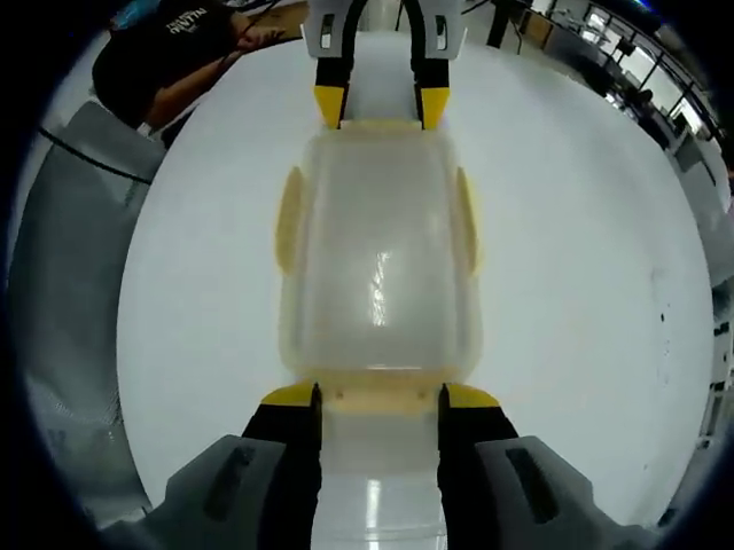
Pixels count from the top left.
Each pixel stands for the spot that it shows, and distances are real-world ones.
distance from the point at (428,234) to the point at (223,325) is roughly 141 mm
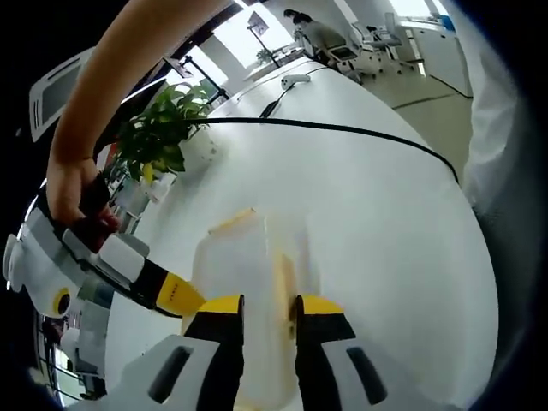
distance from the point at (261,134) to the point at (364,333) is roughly 484 mm
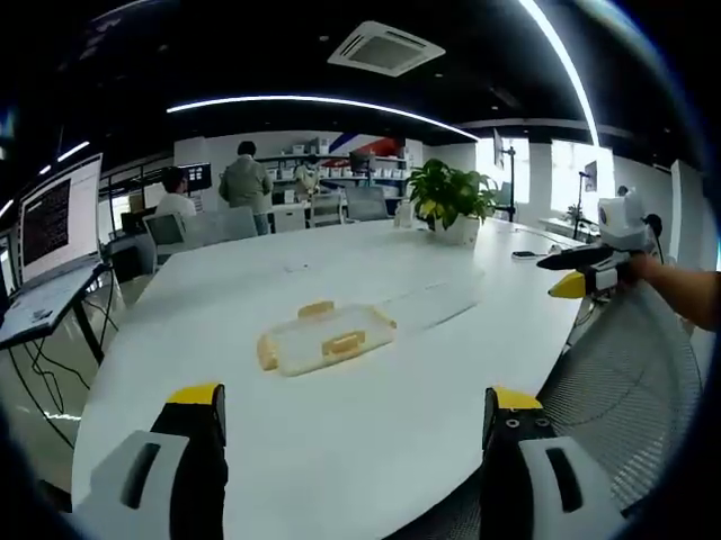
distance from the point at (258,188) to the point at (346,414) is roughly 2574 mm
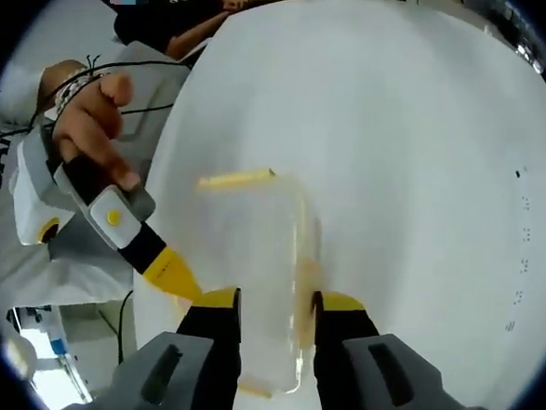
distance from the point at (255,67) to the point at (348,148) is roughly 213 mm
